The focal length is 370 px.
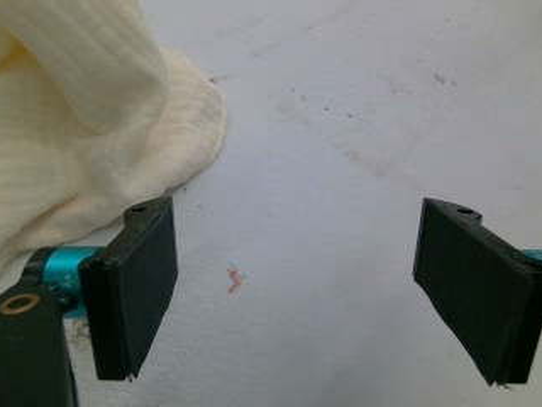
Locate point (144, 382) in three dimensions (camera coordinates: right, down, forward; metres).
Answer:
(-0.044, 0.062, 0.126)

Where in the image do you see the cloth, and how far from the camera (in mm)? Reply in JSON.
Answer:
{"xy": [29, 144], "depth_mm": 143}

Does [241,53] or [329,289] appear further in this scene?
[241,53]

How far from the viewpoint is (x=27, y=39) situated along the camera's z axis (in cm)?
12.2

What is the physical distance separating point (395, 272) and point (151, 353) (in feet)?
0.333

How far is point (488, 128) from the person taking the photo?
0.215m

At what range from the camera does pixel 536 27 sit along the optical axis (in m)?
0.290

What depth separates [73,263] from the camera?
0.076m

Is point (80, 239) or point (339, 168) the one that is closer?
point (80, 239)

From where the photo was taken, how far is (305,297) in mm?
147

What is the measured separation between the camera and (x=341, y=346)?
0.136 meters

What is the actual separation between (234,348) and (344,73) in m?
0.186

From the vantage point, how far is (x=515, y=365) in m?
0.070

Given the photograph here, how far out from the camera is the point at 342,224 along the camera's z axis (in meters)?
0.169

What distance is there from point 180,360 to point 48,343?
0.084 meters

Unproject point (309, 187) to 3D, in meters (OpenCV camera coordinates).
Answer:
(0.019, -0.008, 0.182)

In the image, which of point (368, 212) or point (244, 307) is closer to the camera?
point (244, 307)
